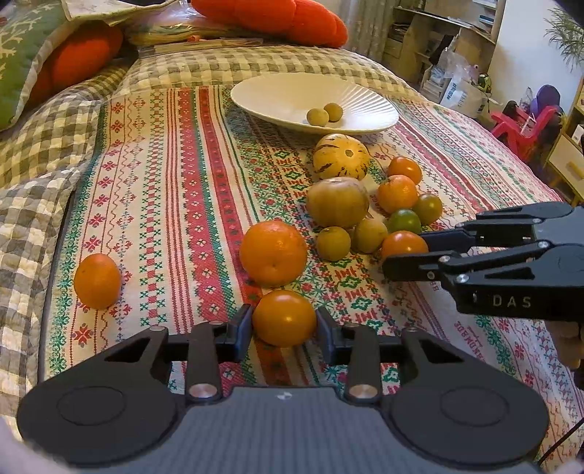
Q: Point (x=76, y=189) and point (x=213, y=281): which of them is farther from the lens?
A: point (x=76, y=189)
Q: How far back from the lens is point (x=302, y=174), in centimeters? Round it. Just the number.
A: 26
Q: Checking: how far is point (x=313, y=23) from my camera right now, in centimeters? Round it. Just the number.
A: 39
Q: Check whether point (x=71, y=311) lies at a greater depth than point (x=252, y=119). Yes or no?
A: No
